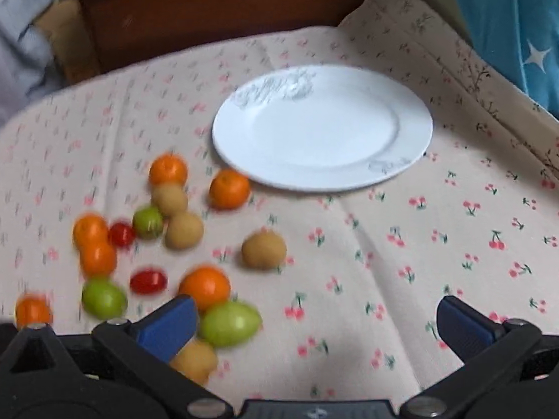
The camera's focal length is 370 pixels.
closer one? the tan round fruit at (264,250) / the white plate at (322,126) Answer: tan round fruit
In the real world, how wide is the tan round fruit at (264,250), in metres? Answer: 0.029
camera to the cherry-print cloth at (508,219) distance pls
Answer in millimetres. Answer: 262
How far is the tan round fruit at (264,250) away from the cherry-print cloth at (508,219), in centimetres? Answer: 18.5
